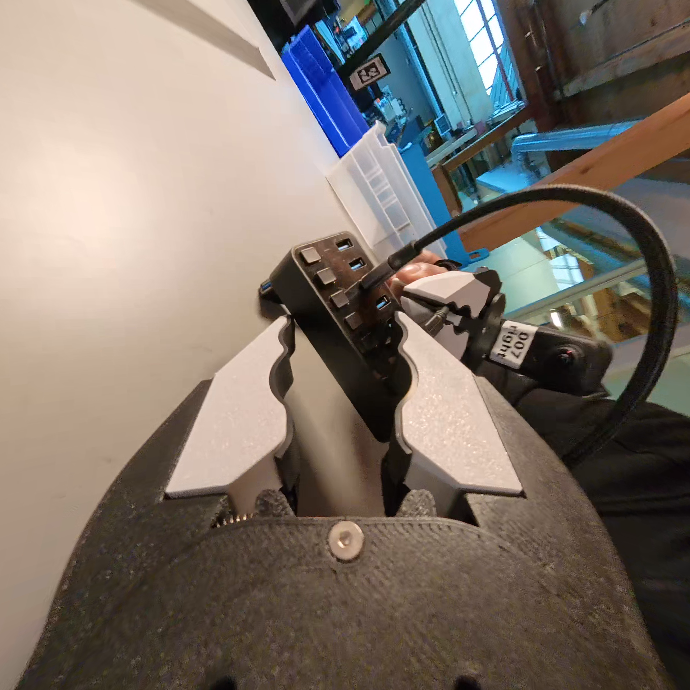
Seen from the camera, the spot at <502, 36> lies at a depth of 440 cm.
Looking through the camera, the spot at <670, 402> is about 168 cm away.
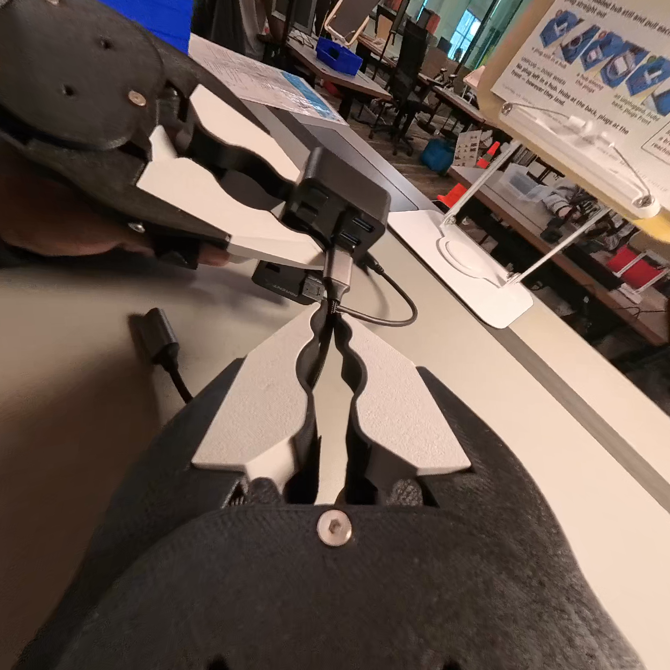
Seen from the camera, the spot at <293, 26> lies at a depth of 155 cm.
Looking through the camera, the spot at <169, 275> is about 21 cm away.
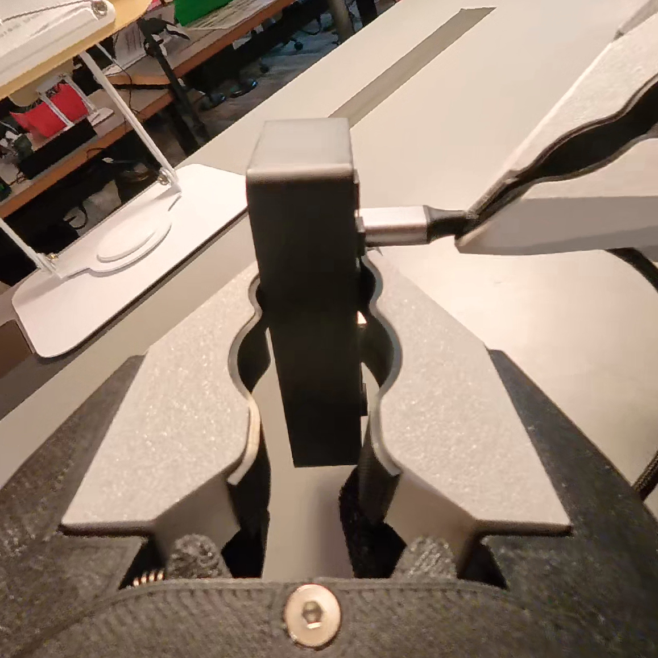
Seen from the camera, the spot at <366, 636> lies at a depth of 5 cm.
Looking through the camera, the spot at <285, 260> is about 11 cm away.
